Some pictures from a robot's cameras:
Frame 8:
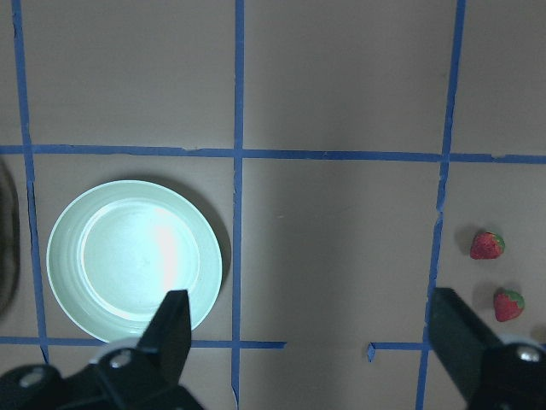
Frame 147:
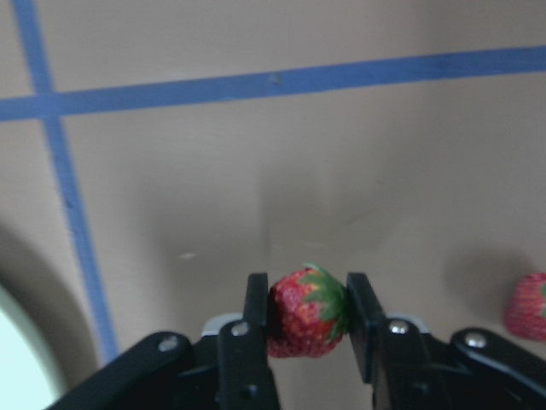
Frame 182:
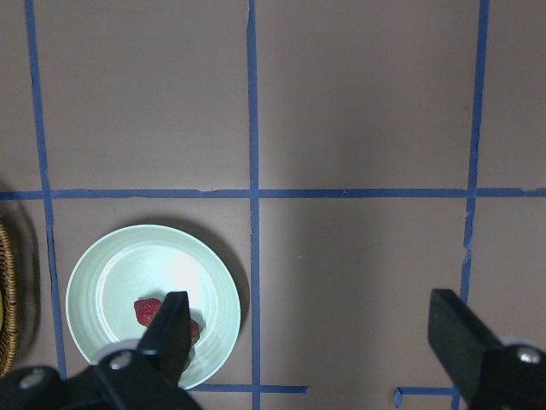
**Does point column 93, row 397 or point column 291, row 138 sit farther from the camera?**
My answer is point column 291, row 138.

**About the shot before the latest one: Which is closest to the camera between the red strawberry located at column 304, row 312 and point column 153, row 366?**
Point column 153, row 366 is nearer.

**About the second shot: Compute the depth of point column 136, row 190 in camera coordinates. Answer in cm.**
The camera is 18 centimetres from point column 136, row 190.

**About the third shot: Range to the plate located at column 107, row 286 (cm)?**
I'd say 46 centimetres.

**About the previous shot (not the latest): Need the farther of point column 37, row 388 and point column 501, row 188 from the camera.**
Point column 37, row 388.

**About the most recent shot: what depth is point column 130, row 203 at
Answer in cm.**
Around 45 centimetres.

